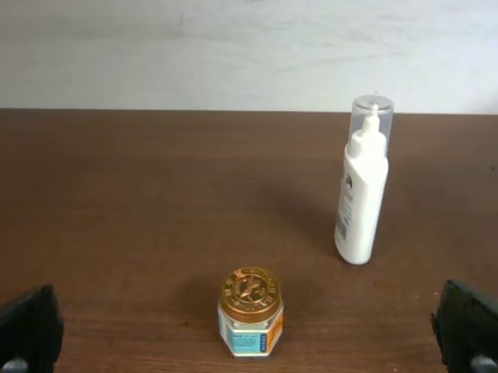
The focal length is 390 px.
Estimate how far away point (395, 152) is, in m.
0.52
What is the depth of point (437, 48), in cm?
57.1
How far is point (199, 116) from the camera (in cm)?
62.3
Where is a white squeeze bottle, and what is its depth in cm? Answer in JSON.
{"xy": [366, 169], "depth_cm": 29.6}
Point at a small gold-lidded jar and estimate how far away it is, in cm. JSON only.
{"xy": [249, 309], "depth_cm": 24.8}
